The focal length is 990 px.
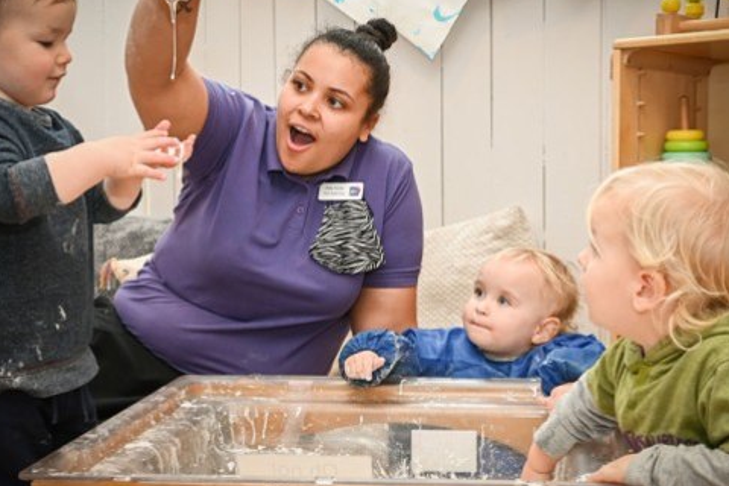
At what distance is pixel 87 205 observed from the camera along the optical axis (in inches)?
52.7

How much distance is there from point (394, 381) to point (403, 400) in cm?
5

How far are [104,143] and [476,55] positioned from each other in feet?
5.69

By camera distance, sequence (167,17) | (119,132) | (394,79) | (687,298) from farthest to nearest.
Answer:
(119,132) → (394,79) → (167,17) → (687,298)

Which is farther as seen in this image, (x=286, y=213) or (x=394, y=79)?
(x=394, y=79)

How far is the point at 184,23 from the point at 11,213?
23.7 inches

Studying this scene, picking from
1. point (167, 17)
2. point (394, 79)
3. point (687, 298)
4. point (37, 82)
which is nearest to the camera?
point (687, 298)

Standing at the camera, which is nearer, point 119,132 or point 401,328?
point 401,328

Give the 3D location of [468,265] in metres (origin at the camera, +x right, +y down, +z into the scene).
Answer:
(0.26, 0.06, 2.50)

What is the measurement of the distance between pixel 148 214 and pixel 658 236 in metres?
2.71

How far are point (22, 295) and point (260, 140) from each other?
25.6 inches

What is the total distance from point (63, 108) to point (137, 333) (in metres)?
1.85

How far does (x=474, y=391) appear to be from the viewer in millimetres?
1265

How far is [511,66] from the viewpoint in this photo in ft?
8.56

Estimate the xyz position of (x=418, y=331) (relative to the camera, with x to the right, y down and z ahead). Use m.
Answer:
(0.09, 0.15, 1.70)

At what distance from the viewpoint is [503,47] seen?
2611 millimetres

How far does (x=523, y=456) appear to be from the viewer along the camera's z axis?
3.92ft

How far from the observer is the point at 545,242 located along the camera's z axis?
2594 millimetres

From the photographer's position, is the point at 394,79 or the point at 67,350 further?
the point at 394,79

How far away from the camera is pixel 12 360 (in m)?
1.19

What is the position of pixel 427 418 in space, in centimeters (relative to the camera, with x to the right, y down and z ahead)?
(8, 22, 124)

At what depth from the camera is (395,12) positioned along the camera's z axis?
2.70m

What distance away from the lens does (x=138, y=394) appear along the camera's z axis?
5.25ft
